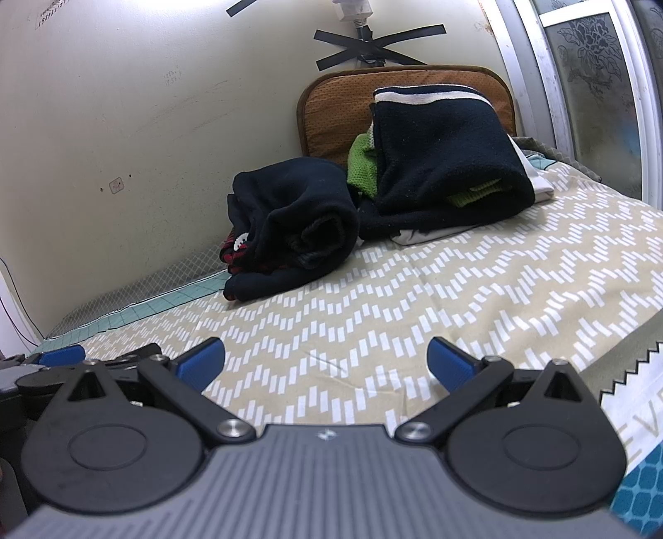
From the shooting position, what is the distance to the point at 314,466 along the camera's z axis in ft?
0.166

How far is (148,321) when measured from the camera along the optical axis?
318 mm

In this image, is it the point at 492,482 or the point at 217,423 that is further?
the point at 217,423

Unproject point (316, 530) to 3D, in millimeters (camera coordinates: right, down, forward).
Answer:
(-3, 38, 36)

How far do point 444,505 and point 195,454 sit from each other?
4.7 centimetres

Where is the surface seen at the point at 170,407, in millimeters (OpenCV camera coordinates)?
(-45, 34, 70)

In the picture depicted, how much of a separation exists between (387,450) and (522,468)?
1.09 inches

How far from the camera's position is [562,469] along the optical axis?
0.128ft

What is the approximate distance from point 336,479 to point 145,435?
0.041 metres

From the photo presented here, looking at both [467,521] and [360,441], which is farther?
[360,441]

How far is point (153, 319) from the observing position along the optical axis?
1.044 feet

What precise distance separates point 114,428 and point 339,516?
0.052 metres

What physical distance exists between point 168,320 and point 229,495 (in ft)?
1.020

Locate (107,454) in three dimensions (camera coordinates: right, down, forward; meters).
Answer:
(-0.047, 0.035, 0.043)

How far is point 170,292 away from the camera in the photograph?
37.0 centimetres

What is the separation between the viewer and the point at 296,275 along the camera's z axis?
0.287 metres

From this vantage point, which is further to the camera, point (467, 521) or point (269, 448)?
point (269, 448)

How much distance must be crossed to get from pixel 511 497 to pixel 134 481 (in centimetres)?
6.6

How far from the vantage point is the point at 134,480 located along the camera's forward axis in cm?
3.9

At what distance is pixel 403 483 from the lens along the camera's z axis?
1.79 inches

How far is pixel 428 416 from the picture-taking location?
0.216ft
